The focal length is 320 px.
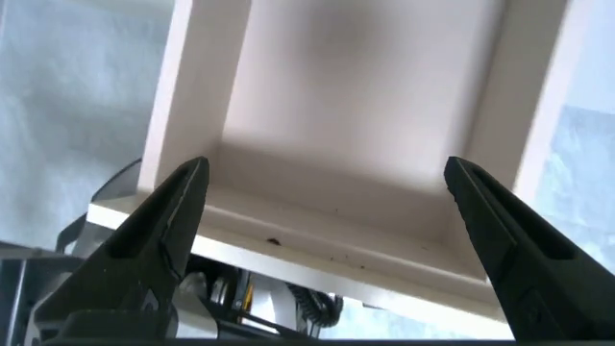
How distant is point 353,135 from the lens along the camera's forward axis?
431 mm

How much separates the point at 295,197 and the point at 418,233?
0.17 m

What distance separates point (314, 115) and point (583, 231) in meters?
0.70

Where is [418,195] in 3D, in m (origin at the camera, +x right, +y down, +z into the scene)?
(0.148, 0.031, 0.415)

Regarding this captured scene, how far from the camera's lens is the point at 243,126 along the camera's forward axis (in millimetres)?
448

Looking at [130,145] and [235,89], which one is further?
[130,145]

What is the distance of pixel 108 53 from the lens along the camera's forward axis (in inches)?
33.02

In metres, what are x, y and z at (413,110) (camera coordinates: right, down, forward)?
(0.143, -0.084, 0.419)

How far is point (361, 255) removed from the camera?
0.28 metres

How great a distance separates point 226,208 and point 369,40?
28.9 centimetres

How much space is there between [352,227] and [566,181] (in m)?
0.62

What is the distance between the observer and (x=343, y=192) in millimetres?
432

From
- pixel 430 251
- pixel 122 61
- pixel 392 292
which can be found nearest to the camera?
pixel 392 292

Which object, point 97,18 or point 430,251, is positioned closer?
point 430,251

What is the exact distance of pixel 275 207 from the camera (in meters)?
0.38

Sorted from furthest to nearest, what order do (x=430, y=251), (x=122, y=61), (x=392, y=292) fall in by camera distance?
(x=122, y=61), (x=430, y=251), (x=392, y=292)

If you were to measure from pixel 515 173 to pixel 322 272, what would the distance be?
17.9cm

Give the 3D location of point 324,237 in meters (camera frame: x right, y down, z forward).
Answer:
(0.017, 0.061, 0.292)

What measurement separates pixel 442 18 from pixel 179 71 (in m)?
0.33

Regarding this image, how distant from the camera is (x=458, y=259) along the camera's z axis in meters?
0.32

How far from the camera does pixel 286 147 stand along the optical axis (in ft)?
1.45

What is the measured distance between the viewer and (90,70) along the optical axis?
0.85 metres

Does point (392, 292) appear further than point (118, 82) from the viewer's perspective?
No
